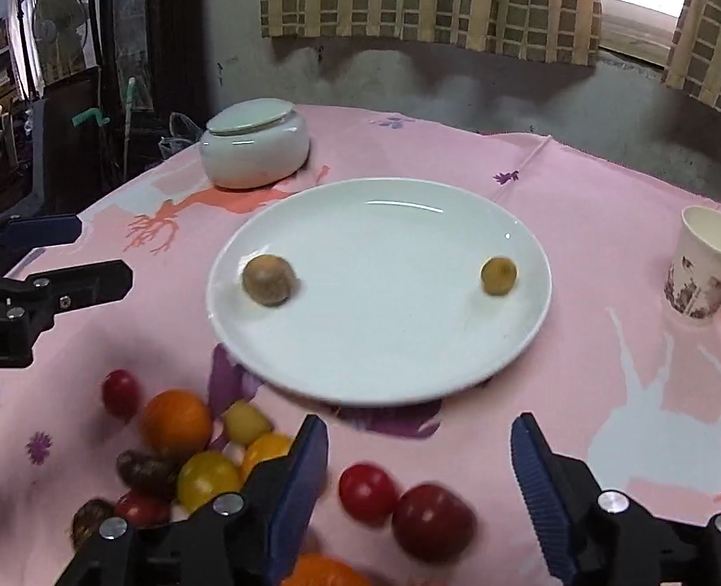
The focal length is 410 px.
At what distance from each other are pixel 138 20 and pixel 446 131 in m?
1.340

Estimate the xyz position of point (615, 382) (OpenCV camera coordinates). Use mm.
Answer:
(170, 59, 234)

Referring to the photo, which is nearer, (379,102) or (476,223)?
(476,223)

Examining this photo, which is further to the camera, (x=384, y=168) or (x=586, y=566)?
(x=384, y=168)

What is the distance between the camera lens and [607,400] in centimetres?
22.6

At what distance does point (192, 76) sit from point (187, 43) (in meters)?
0.133

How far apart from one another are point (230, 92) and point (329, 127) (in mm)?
1033

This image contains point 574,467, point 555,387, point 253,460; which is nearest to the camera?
point 574,467

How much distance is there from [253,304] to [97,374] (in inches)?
5.74

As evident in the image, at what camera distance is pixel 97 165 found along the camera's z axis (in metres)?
1.543

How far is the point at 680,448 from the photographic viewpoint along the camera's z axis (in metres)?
0.186

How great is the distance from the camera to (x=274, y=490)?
84mm

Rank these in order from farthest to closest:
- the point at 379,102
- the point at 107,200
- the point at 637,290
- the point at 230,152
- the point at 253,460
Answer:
1. the point at 379,102
2. the point at 107,200
3. the point at 230,152
4. the point at 637,290
5. the point at 253,460

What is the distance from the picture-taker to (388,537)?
0.186 m

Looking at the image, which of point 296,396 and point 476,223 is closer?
point 296,396

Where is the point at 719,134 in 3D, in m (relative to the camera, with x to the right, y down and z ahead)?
(0.769, -0.376, 0.602)

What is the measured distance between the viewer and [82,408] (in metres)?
0.257

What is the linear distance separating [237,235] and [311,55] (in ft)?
3.348

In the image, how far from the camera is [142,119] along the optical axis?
135.3 centimetres

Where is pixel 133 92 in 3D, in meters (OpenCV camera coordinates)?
(-0.920, -0.784, 1.311)

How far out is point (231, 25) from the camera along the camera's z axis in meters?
1.191

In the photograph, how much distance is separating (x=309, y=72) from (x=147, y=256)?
99.4cm

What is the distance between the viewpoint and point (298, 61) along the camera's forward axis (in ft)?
3.760
